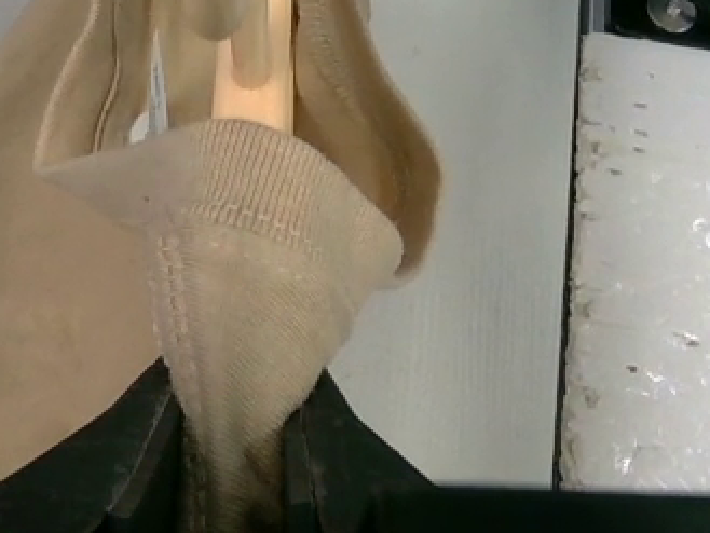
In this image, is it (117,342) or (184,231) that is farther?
(117,342)

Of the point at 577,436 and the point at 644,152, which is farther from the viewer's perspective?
the point at 644,152

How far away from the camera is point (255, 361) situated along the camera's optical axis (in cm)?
11.0

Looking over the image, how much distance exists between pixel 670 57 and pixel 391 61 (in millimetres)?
163

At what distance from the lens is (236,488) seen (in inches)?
4.18

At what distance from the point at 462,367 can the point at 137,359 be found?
0.163 m

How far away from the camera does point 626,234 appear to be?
1.543 feet

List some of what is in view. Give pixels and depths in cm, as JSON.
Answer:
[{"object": "ribbed collar", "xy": [260, 178], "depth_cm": 11.4}]

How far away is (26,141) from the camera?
42.4 centimetres

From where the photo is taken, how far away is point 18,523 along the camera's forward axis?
70 millimetres

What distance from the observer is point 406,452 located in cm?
41.8

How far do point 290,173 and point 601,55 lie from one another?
430mm

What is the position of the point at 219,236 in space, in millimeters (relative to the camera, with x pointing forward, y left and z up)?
(111, 18, 4)

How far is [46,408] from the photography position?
37.0cm

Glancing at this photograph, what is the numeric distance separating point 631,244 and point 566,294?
4.6 cm

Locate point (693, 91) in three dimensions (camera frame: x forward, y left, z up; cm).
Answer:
(50.4, -19.3, 10.0)

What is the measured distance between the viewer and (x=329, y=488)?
84 millimetres

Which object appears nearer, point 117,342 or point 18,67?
point 117,342
